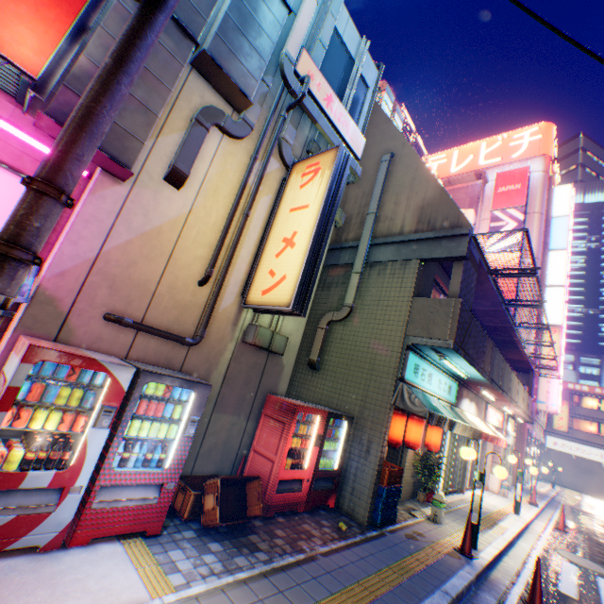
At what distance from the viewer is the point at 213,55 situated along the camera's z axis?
503cm

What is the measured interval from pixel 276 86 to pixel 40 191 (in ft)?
21.0

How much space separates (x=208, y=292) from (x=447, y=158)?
38821mm

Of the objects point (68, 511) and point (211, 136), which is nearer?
point (68, 511)

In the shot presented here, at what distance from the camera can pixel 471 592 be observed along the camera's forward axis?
5520mm

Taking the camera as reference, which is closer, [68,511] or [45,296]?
[68,511]

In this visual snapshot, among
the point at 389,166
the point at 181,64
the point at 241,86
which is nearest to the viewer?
the point at 181,64

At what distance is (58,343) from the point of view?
3.90 m

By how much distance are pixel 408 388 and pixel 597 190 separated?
9622 cm

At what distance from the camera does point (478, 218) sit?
28.2 m

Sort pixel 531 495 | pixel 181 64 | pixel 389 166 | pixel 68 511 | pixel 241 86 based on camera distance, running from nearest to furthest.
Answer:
pixel 68 511 → pixel 181 64 → pixel 241 86 → pixel 389 166 → pixel 531 495

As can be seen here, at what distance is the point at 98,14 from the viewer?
407 centimetres

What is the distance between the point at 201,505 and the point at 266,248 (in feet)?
15.2

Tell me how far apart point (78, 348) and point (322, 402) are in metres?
6.09

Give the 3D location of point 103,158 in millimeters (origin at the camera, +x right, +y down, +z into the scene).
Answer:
(-2639, -1912, 4012)

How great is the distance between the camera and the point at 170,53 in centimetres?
452

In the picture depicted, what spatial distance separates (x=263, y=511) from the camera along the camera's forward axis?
562 centimetres

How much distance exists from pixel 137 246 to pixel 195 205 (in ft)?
4.22

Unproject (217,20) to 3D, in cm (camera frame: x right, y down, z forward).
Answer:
(-150, -502, 538)

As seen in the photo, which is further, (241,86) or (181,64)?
(241,86)

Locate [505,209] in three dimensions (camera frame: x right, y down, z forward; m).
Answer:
(18.80, -8.51, 27.92)

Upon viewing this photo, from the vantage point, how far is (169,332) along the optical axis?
4922 mm

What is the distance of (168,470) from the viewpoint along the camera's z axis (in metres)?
4.22
